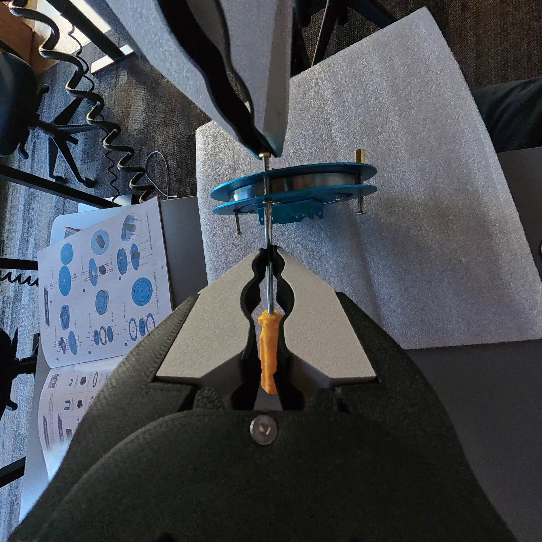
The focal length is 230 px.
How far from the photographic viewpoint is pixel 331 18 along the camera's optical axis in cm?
79.6

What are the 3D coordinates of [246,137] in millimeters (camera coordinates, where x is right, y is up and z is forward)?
(-12, 69, 117)

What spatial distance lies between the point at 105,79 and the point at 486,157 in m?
2.37

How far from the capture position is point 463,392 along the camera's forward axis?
0.17 meters

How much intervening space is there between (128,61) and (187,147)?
3.008 ft

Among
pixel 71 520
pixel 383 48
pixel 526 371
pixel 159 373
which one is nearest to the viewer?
pixel 71 520

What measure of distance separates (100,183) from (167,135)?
0.63 meters

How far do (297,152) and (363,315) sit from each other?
0.21m

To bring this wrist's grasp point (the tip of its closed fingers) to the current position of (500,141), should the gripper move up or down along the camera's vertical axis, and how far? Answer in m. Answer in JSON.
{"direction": "up", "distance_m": 0.152}

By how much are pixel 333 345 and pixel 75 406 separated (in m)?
0.43

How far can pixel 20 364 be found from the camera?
1214mm

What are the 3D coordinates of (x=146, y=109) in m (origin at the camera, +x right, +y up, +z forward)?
(-0.787, 1.017, 1.433)

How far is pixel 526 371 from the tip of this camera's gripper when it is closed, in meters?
0.20

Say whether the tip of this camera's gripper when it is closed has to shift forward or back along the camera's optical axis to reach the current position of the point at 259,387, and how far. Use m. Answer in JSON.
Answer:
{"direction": "forward", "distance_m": 0.087}

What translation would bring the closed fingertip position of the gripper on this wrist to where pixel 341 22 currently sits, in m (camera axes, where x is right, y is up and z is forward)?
(0.280, 0.965, 0.744)

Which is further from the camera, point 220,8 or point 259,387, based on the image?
point 259,387

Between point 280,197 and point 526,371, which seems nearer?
point 280,197

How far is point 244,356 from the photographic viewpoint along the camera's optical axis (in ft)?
0.23

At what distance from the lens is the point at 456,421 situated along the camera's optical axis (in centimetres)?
17.2

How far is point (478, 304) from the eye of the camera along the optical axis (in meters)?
0.17

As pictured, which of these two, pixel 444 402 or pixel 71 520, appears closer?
pixel 71 520

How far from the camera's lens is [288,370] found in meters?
0.07

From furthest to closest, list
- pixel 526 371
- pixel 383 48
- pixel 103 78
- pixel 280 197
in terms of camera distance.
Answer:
1. pixel 103 78
2. pixel 383 48
3. pixel 526 371
4. pixel 280 197

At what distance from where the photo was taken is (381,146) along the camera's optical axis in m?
0.21

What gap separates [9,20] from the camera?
195.7 centimetres

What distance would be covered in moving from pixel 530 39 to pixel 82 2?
115.90 inches

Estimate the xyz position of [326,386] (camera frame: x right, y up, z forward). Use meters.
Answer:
(0.016, -0.032, 0.063)
